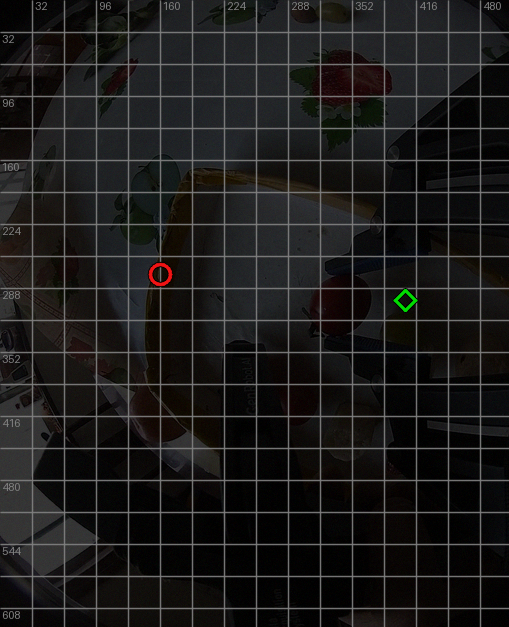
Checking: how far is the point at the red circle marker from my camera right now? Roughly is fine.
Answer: 16 centimetres or so.
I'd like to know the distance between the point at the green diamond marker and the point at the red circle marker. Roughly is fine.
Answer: approx 16 centimetres
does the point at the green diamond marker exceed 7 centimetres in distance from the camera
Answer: yes
